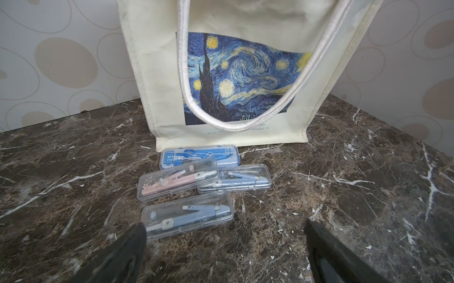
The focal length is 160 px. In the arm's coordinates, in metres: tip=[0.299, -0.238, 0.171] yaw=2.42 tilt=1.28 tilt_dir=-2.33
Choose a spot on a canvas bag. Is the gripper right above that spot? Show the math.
Canvas bag: pixel (257, 62)
Spot straight below the gripper: (214, 279)
Offset right in the image: about 0.051 m
Offset up in the image: about 0.229 m
Image right, in the arm's axes = (cos(yaw), sin(yaw)) = (cos(2.42), sin(2.42)) = (-0.751, 0.661)
Image up, in the arm's axes = (-sin(yaw), cos(yaw)) = (-0.661, -0.751)
Move = offset right * image right + offset up * image up = 0.051 * (-0.751, 0.661) + 0.229 * (-0.661, -0.751) = (-0.190, -0.138) m
Target = tip + move = (0.299, -0.238) + (-0.190, -0.138) = (0.109, -0.376) m
Distance to move = sqrt((-0.190)^2 + (-0.138)^2) = 0.235 m
Lined up (within 0.02 m)? 0.235 >= 0.02, so no
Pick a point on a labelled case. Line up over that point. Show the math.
Labelled case: pixel (174, 217)
Spot straight below the gripper: (214, 279)
Offset right in the image: about -0.065 m
Offset up in the image: about 0.068 m
Image right, in the arm's axes = (cos(yaw), sin(yaw)) = (cos(2.42), sin(2.42)) = (-0.751, 0.661)
Image up, in the arm's axes = (-sin(yaw), cos(yaw)) = (-0.661, -0.751)
Move = offset right * image right + offset up * image up = -0.065 * (-0.751, 0.661) + 0.068 * (-0.661, -0.751) = (0.004, -0.094) m
Target = tip + move = (0.299, -0.238) + (0.004, -0.094) = (0.303, -0.332) m
Distance to move = sqrt(0.004^2 + (-0.094)^2) = 0.094 m
Lined up before moving (within 0.02 m)? 0.094 >= 0.02, so no
